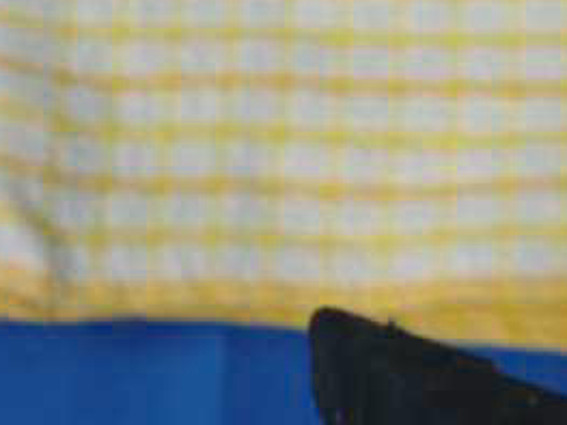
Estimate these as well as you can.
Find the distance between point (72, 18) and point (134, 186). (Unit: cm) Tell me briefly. approx 4.7 cm
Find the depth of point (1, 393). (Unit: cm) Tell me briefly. The camera is 31.2 cm from point (1, 393).
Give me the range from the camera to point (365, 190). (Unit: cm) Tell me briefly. Point (365, 190) sits about 32.6 cm away.
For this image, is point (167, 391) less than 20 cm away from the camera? no
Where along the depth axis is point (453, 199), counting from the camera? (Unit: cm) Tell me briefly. 32.5 cm.
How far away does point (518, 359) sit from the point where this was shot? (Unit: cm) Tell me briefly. 31.7 cm or so.
